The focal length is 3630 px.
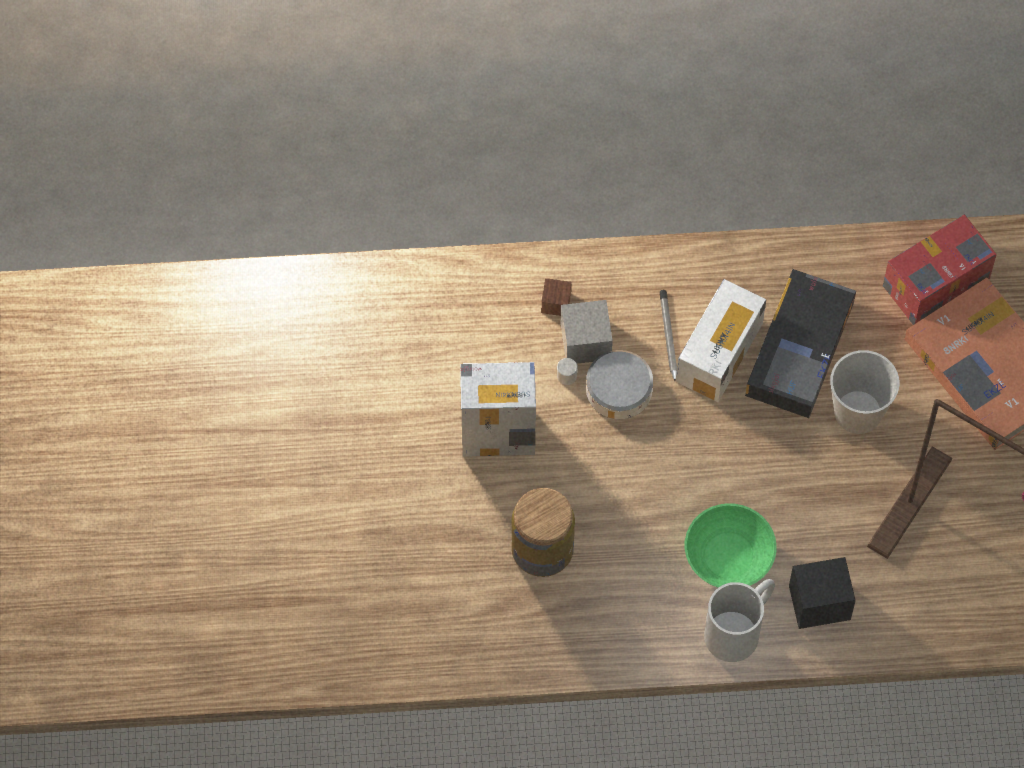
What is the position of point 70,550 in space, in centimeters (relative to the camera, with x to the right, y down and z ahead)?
(-55.4, 20.9, 455.3)

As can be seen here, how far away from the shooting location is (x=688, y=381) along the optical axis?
15.181ft

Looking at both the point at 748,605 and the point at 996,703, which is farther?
the point at 996,703

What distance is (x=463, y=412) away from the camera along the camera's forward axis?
447.8cm

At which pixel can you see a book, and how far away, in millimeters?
(977,357), 4630 millimeters

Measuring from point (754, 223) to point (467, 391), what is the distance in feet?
3.093

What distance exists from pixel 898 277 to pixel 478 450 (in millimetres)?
581

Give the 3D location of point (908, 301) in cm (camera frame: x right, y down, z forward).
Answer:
(50.8, -10.6, 465.0)

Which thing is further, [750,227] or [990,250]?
[750,227]

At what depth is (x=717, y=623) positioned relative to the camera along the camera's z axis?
14.799ft

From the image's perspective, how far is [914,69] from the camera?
192.66 inches

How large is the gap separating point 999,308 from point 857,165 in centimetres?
54.6

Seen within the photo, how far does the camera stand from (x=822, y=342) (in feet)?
15.187

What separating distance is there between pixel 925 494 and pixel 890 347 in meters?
0.212

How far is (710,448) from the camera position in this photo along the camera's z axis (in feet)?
15.129

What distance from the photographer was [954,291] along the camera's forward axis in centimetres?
466.3

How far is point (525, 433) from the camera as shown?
4543mm

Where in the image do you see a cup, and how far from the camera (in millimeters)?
[863,390], 4636 millimeters

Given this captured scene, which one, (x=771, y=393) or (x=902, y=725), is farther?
(x=902, y=725)
